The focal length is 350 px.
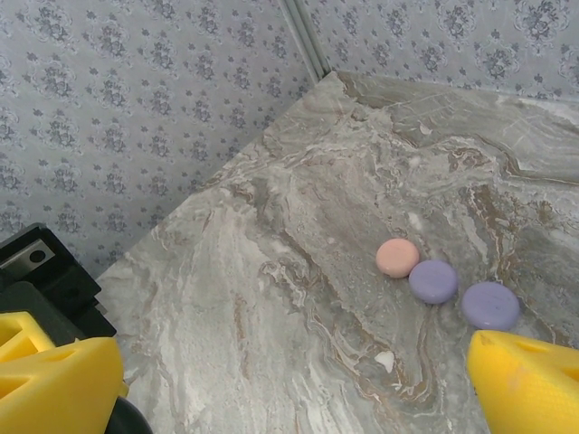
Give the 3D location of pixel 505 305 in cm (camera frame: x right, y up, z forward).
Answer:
(19.9, -8.2, 32.5)

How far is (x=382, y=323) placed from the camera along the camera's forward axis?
386mm

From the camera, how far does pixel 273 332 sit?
0.44m

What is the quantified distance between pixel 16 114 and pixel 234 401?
1.873 feet

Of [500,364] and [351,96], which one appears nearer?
[500,364]

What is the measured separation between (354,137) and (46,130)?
536 millimetres

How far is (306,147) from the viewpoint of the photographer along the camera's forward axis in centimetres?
66.4

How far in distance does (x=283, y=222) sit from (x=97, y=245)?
0.43 metres

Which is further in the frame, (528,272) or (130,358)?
(130,358)

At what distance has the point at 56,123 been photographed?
613 mm

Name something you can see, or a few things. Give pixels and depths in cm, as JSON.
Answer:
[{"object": "pale pink puck", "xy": [397, 257], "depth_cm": 40.7}]

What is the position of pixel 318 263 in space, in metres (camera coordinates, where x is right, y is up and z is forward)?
(0.038, -0.062, 0.476)

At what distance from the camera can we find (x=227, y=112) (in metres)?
0.79

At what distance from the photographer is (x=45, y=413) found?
6.7 cm

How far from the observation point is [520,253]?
1.206 feet

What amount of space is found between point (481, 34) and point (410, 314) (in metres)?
0.42

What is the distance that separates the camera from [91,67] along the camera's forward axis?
611 mm

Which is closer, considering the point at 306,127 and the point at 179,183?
the point at 306,127
